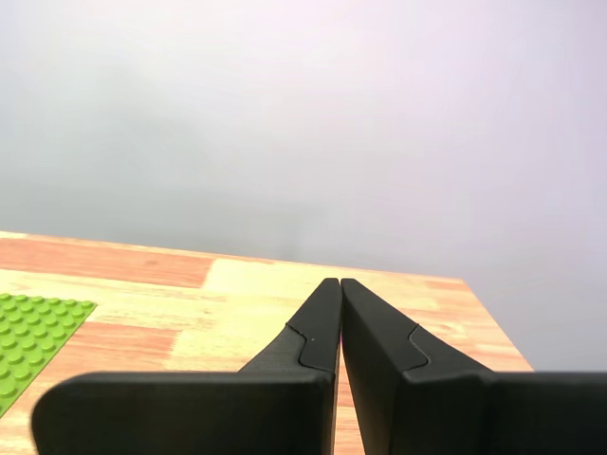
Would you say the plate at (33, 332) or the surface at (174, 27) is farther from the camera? The surface at (174, 27)
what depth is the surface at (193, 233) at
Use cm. Around 107.3 cm
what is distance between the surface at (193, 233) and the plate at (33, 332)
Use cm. Around 73.9 cm
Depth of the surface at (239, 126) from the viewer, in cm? Around 96.0 cm
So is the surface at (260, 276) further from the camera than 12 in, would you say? Yes
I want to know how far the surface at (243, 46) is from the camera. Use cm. Around 88.8 cm
